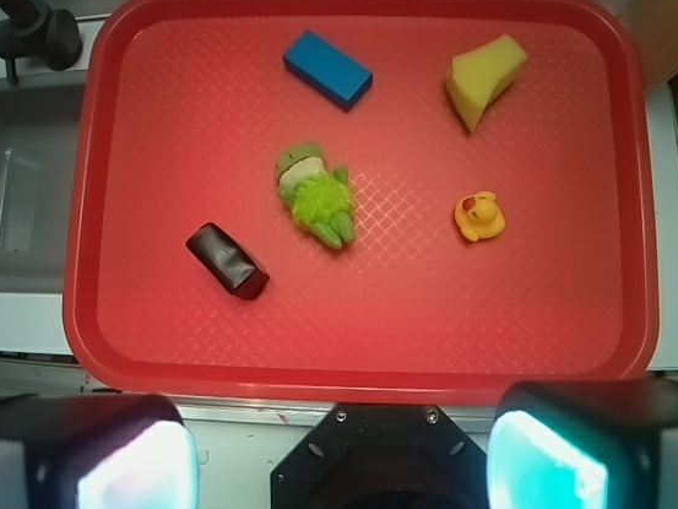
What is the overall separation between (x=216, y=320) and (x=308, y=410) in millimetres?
88

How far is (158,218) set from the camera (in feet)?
0.94

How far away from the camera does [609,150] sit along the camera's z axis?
11.64 inches

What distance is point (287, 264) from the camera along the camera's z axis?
282 millimetres

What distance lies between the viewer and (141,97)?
0.989 feet

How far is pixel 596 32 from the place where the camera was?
0.30 metres

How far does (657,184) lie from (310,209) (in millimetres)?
270

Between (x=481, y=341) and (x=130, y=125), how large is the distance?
0.981 feet

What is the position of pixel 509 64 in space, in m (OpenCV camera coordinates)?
(0.118, -0.131, 0.279)

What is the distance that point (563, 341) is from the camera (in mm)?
274

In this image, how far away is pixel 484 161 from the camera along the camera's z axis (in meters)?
0.29

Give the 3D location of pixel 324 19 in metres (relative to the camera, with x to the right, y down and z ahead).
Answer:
(-0.011, -0.182, 0.313)

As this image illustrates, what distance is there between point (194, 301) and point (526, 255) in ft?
0.77

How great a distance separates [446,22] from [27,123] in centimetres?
34.1

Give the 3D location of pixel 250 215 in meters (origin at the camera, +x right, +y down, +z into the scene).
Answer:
(-0.063, -0.028, 0.287)

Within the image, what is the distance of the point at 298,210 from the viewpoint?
260mm

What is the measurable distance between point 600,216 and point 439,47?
172 mm

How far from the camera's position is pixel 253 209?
0.945 ft
